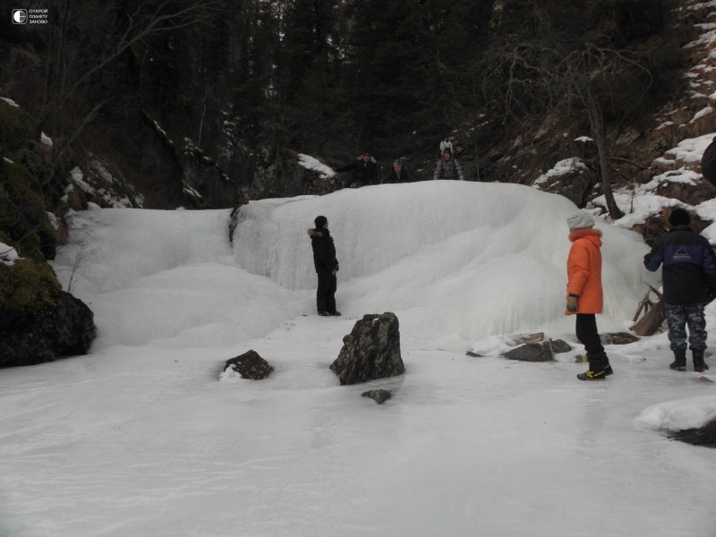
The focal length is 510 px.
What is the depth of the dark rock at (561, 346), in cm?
598.0
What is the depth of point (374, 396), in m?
4.438
